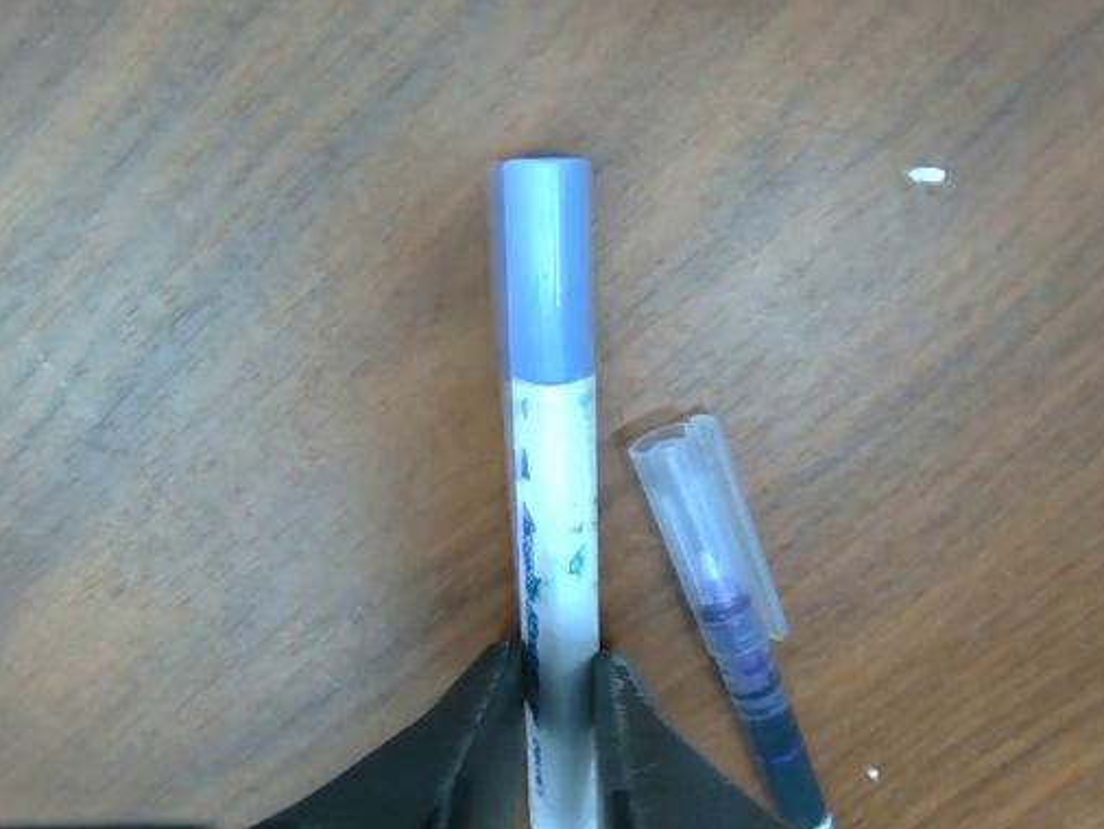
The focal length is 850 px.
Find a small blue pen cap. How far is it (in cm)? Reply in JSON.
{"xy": [540, 193], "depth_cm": 11.4}
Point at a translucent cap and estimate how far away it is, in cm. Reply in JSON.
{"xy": [681, 459], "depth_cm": 13.4}
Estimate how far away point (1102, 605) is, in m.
0.161
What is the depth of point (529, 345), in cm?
12.2
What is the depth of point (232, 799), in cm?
15.5
